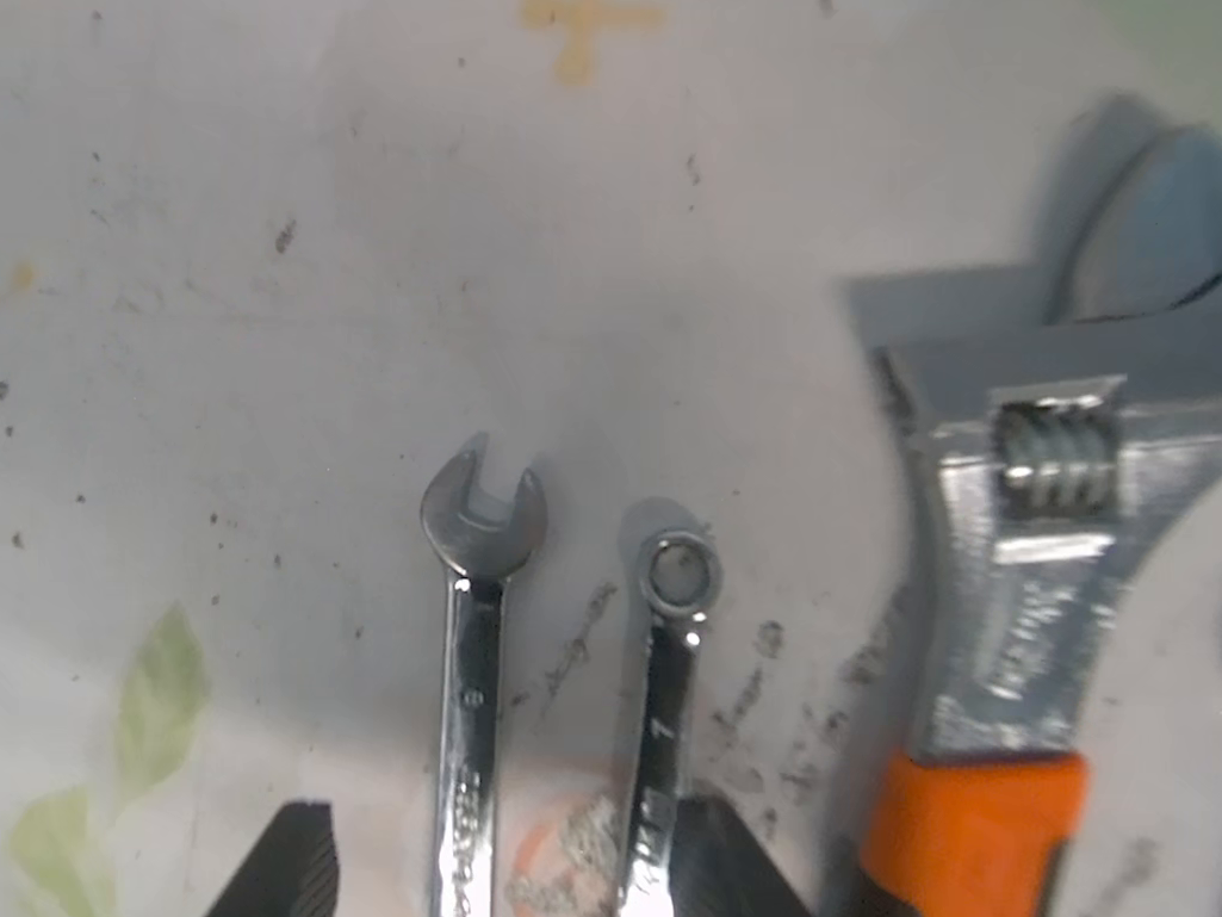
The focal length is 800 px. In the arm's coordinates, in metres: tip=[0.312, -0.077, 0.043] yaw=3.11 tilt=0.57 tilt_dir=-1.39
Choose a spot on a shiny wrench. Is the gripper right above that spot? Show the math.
Shiny wrench: at (681, 576)
Spot straight below the gripper: (530, 704)
Error right in the picture ≈ 0.024 m
Error up in the picture ≈ 0.020 m
Picture right, in the arm's axes = (cos(yaw), sin(yaw)) = (cos(3.11), sin(3.11)) = (-1.000, 0.032)
Picture up, in the arm's axes = (-sin(yaw), cos(yaw)) = (-0.032, -1.000)
Move = error right × picture right + error up × picture up = 0.024 × (-1.000, 0.032) + 0.020 × (-0.032, -1.000) = (-0.025, -0.019) m
Goal = tip + move = (0.312, -0.077) + (-0.025, -0.019) = (0.287, -0.096) m
Distance to move = √((-0.025)² + (-0.019)²) = 0.031 m
Lined up (within 0.02 m)? 0.031 ≥ 0.02, so no
